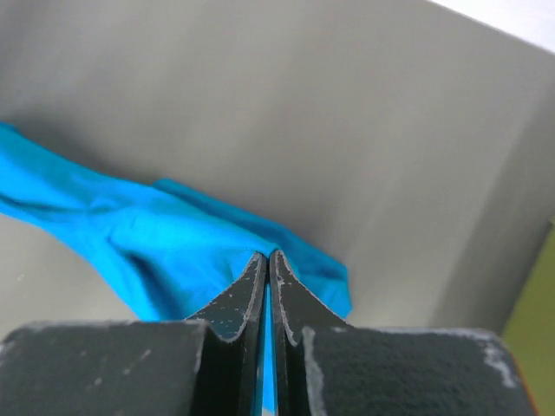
### Estimate how far from the lens point <38, 330> is.
It's roughly 3 centimetres from the lens.

### Estimate depth: the cloth near <148, 243>.
Depth: 31 centimetres.

### Give me the range from the camera to point <427, 190>.
About 32 centimetres.

### Out of point <519, 120> and point <129, 79>, which one is the farther away?
Point <129, 79> sits farther back.

### Please give distance of the cloth near <148, 243> from point <519, 120>.
Just about 36 centimetres.

### What is the distance between the camera and point <69, 57>?
About 38 centimetres from the camera.

